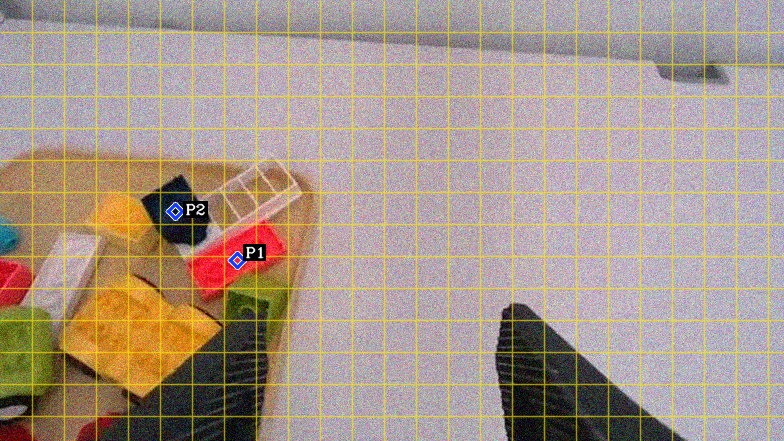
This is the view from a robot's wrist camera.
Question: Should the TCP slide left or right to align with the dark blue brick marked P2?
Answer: Left

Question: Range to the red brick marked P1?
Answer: 353 mm

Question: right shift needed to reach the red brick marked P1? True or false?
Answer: False

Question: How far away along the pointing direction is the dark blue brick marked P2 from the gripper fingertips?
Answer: 214 mm

